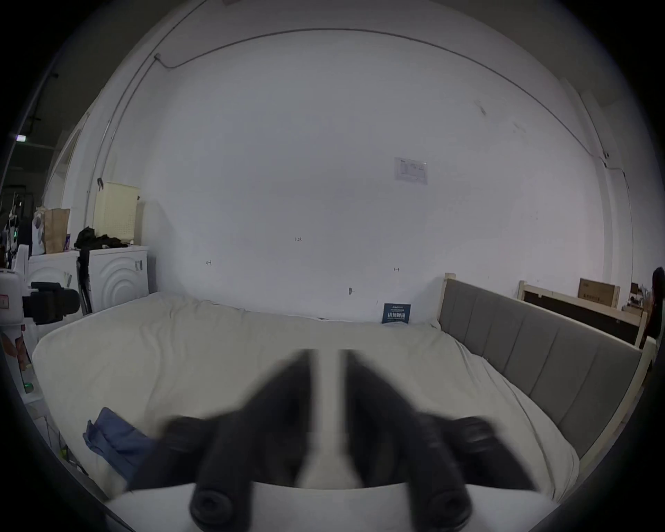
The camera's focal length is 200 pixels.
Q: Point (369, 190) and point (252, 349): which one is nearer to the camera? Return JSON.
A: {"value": "point (252, 349)"}
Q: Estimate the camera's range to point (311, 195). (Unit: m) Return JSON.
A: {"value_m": 1.139}
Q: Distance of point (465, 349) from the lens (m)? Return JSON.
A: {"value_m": 0.698}
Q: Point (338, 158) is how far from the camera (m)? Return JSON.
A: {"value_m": 1.108}
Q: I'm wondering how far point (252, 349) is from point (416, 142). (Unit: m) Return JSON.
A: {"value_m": 1.502}
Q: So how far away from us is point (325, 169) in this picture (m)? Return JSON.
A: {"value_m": 1.119}
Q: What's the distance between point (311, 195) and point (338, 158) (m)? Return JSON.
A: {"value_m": 0.295}
